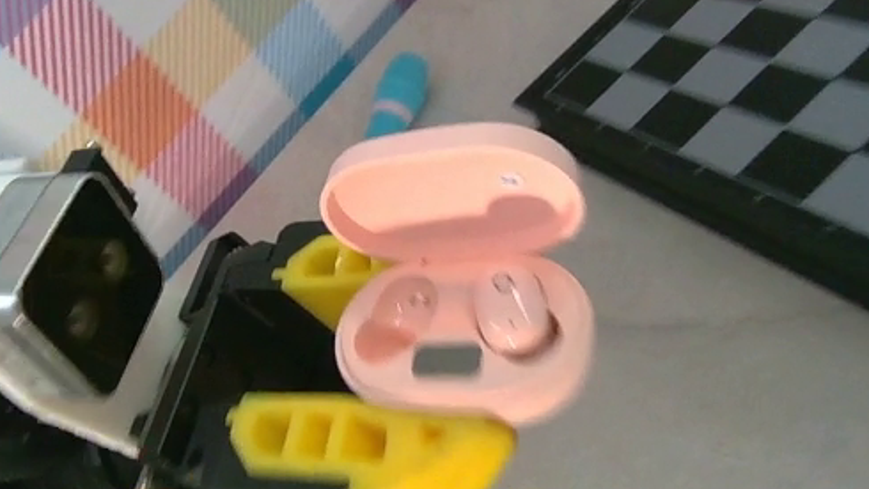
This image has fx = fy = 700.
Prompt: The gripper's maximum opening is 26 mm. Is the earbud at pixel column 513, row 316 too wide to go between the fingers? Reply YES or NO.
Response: NO

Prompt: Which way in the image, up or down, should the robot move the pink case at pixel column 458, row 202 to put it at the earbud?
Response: down

